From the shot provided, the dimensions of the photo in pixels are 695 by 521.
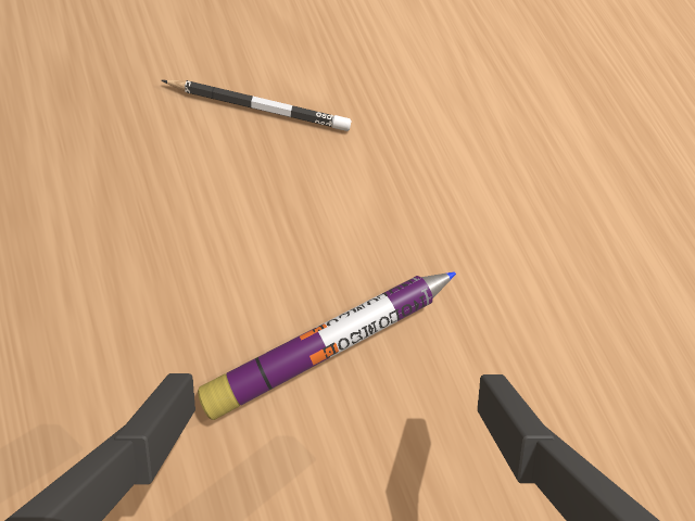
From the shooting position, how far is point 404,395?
0.19 meters

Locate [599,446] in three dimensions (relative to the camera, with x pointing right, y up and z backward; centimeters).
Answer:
(12.7, -9.4, -19.7)

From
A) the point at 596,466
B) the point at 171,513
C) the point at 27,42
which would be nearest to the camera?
the point at 171,513

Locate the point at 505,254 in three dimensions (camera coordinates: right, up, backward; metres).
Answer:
(0.089, 0.003, -0.220)

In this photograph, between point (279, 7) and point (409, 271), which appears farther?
point (279, 7)

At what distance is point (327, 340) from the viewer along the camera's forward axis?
178mm

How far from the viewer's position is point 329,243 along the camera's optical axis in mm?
209

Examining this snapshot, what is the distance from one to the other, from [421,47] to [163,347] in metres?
0.24

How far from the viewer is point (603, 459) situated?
195 millimetres

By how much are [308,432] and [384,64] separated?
219mm

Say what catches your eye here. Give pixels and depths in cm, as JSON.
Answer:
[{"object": "marker", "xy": [317, 344], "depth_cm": 17.7}, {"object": "pencil", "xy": [261, 104], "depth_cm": 22.0}]

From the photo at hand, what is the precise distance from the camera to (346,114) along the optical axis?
0.23 meters

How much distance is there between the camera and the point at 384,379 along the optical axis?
0.19m

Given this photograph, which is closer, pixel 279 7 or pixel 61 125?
pixel 61 125

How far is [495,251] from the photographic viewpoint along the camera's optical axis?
0.722 ft

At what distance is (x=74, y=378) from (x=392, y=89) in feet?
0.75

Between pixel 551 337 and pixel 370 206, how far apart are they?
0.394 feet

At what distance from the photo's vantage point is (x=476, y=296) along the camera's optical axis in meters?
0.21
